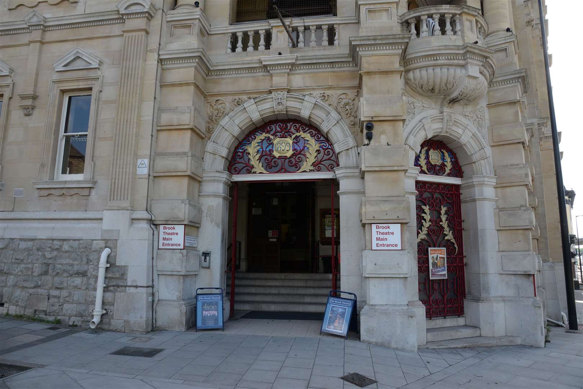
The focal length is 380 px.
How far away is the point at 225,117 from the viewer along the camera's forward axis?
8891 mm

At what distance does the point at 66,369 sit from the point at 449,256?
25.4 ft

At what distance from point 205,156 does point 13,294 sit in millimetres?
5123

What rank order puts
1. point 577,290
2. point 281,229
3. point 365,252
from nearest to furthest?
point 365,252 → point 281,229 → point 577,290

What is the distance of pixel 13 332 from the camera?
7051 mm

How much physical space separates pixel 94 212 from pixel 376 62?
6823 millimetres

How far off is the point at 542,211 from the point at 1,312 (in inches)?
605

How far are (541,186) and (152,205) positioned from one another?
494 inches

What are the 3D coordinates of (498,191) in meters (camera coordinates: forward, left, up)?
(8.84, -4.85, 0.06)

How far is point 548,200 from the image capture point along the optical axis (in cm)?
1348

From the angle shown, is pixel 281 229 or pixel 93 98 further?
pixel 281 229

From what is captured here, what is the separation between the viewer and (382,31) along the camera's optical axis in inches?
316

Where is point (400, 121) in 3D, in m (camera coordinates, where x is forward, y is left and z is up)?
(7.65, -2.21, 1.47)

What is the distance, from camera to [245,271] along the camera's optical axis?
12602 mm

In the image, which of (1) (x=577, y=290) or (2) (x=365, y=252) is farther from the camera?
(1) (x=577, y=290)

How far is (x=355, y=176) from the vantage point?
8.08m

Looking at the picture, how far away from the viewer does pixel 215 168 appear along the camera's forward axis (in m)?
8.73

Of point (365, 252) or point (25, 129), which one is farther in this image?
point (25, 129)

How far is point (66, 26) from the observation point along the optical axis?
9.17 metres

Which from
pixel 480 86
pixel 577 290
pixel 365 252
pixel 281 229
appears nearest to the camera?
pixel 365 252

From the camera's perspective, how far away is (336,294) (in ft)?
29.6

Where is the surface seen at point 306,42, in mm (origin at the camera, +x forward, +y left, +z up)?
(9633, -386, 3879)

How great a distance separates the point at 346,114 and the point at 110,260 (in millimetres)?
5962
